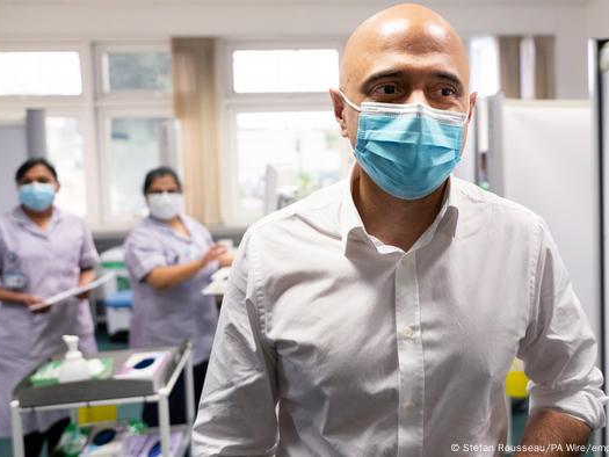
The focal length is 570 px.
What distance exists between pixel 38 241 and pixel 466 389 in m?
2.17

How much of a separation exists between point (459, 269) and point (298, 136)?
4.94m

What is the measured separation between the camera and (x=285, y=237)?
3.03 ft

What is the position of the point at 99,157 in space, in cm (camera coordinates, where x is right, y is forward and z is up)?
(-198, 550, 69)

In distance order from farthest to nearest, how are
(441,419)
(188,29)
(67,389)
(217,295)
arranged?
(188,29), (217,295), (67,389), (441,419)

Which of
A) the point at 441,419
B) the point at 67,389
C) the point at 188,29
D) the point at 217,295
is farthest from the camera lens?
the point at 188,29

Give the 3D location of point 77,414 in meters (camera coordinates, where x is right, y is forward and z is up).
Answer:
(-0.87, 2.18, -0.71)

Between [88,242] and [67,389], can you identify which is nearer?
[67,389]

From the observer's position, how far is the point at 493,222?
942 millimetres

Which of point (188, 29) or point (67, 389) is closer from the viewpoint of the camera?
point (67, 389)

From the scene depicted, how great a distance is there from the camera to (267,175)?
2.95 metres

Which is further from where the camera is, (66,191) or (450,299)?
(66,191)

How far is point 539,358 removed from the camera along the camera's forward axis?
952mm

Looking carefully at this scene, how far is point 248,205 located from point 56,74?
2.21 metres

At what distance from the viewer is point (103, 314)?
5206 mm

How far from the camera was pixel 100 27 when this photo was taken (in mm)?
5175

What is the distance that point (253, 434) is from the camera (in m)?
0.91

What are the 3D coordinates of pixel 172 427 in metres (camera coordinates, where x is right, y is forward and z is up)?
(-0.54, 2.32, -0.81)

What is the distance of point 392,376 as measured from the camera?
86 cm

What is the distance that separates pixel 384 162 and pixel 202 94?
474cm

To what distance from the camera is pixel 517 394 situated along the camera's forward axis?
1913 mm

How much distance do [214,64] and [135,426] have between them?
13.2 feet

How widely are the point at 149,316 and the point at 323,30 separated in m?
3.67
